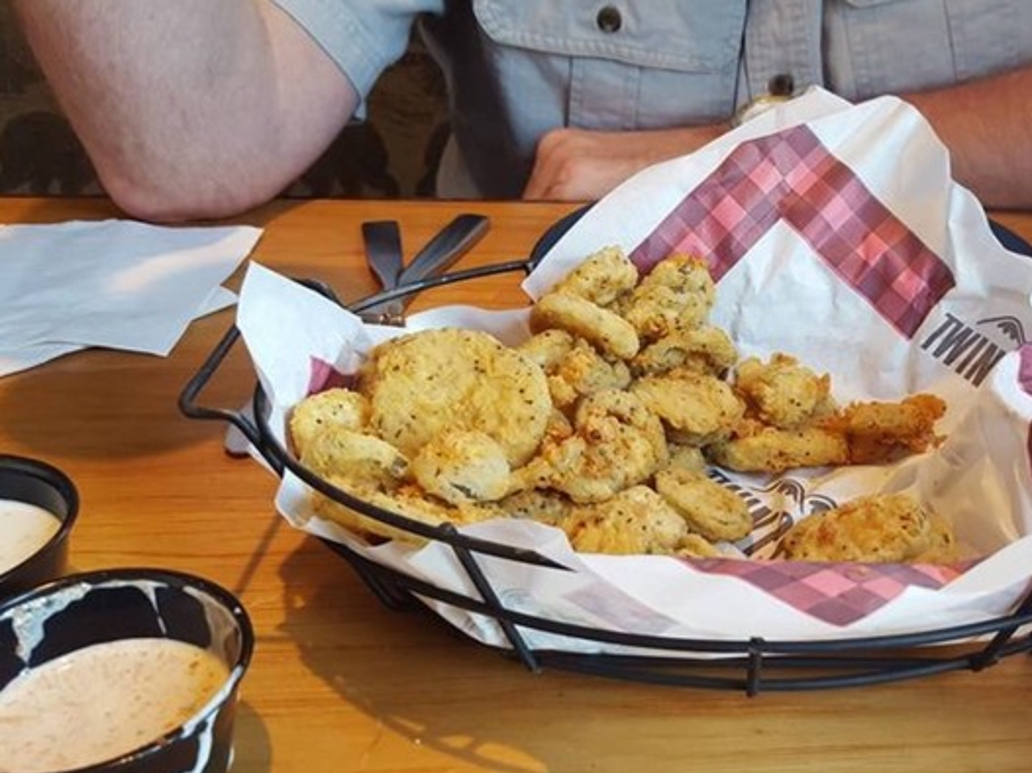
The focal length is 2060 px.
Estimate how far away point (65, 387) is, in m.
0.608
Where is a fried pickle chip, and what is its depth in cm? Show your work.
Pixel: (456, 391)
Endpoints: (358, 377), (552, 407)
Span in the image = √((552 - 358)² + (407 - 377)²) = 196 px
Physical span ≈ 5.0 cm
Distance from the camera = focal length × physical span / span in the image = 2060 × 5.0 / 196 = 52.6 cm
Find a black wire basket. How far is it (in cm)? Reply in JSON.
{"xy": [768, 658], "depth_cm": 47.0}
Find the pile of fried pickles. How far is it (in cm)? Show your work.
Pixel: (613, 430)
Endpoints: (295, 407), (930, 448)
Span in the image = √((930 - 295)² + (448 - 407)²) = 636 px
Physical span ≈ 16.2 cm
Distance from the camera = focal length × physical span / span in the image = 2060 × 16.2 / 636 = 52.5 cm
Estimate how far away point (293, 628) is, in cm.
50.6
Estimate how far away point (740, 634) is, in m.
0.452
